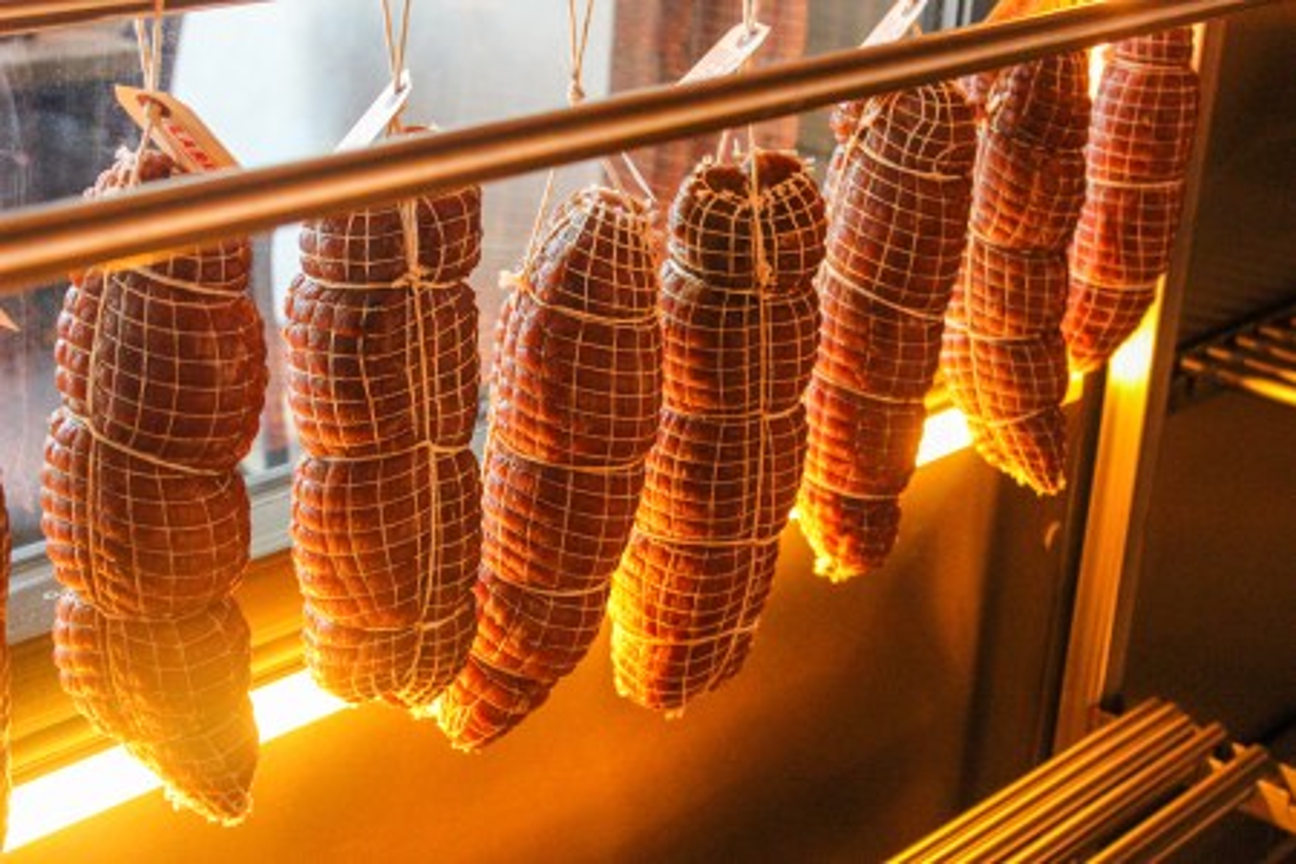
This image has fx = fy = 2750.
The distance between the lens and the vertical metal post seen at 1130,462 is 235 centimetres.
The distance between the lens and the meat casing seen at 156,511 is 134 centimetres.
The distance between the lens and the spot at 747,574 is 158 centimetres.
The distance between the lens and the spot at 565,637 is 151 centimetres.
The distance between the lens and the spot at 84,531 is 135 centimetres.
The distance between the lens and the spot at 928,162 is 160 centimetres.
